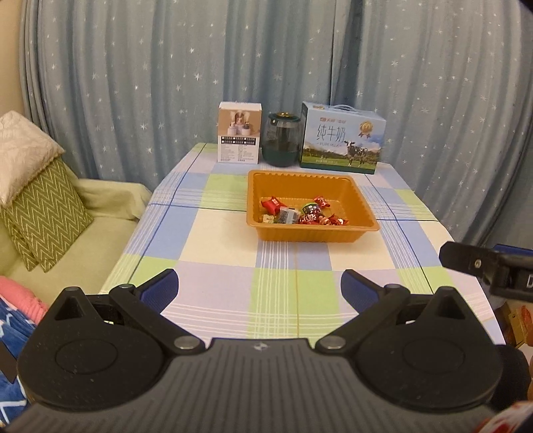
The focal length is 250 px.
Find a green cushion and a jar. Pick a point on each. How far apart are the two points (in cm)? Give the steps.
Green cushion: at (47, 217), depth ≈ 74.3 cm
Jar: at (280, 151), depth ≈ 78.2 cm
Offset in the image plane ≈ 96.7 cm
Depth offset = 78.2 - 74.3 = 3.9 cm
Total distance = √(offset in the image plane² + depth offset²) = √(96.7² + 3.9²) = 96.8 cm
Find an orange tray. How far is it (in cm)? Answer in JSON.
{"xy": [295, 190], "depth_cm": 64.1}
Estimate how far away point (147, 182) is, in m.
1.128
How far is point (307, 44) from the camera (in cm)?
72.2
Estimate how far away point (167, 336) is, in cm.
6.1
